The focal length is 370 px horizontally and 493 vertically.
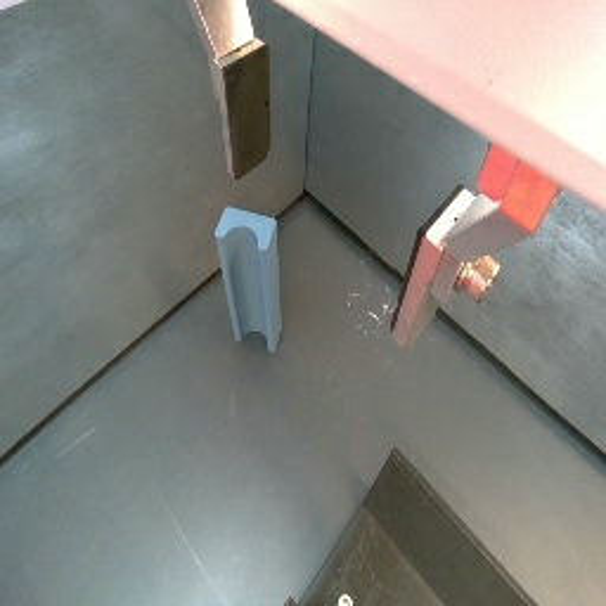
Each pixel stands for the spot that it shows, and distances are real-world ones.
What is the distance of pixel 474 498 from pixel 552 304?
13.1cm

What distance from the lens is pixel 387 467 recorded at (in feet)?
0.827

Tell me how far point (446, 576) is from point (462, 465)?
6.9 cm

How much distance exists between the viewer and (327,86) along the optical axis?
39.7 cm

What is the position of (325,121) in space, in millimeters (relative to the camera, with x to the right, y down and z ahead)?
(32, -148, 398)

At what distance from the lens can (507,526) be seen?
0.860 feet

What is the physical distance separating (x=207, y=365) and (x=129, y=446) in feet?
0.252

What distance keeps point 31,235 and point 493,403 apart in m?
0.381

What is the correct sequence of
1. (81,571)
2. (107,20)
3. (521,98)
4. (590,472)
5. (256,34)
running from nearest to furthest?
(521,98) < (81,571) < (590,472) < (107,20) < (256,34)

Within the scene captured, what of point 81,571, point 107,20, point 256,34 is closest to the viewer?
point 81,571

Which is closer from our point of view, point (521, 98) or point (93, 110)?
point (521, 98)

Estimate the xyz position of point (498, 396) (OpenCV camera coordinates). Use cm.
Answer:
(16.9, 5.7, 30.7)

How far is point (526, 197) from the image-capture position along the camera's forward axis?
0.278 ft

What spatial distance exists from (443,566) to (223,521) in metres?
0.149

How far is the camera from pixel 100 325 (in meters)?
0.309

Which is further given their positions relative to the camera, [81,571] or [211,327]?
[211,327]

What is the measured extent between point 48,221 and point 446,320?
341 millimetres

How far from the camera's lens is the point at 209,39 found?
11.8 centimetres

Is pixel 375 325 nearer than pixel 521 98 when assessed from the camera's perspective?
No

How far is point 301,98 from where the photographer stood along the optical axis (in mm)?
401

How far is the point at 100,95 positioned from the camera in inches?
11.91

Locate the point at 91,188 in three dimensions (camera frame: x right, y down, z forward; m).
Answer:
(-0.168, -0.072, 0.301)

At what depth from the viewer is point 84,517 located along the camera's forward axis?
0.873 feet
